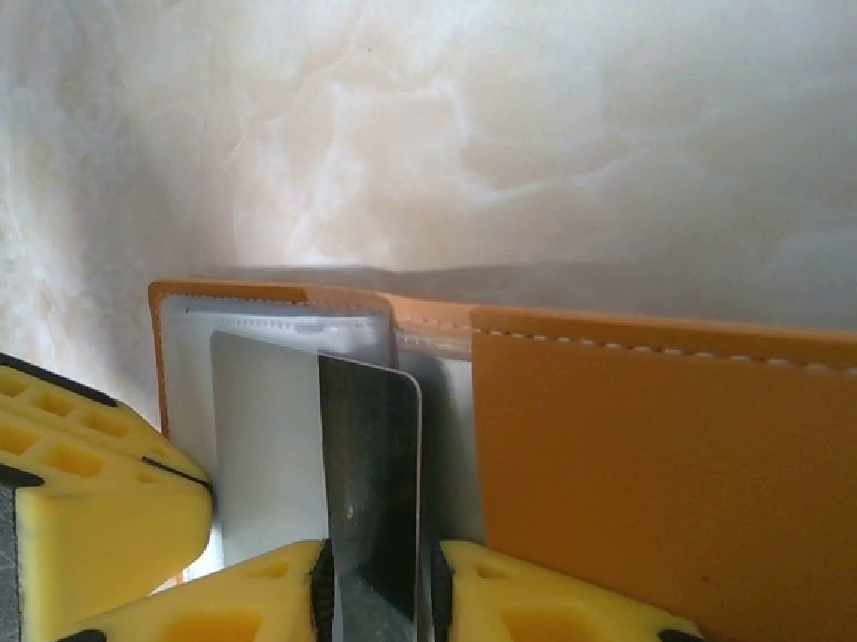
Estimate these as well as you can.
The lateral move that lines the hand up with the holder near [649, 475] is one inch right.
From the look of it, the dark card near [373, 446] is four inches from the camera.
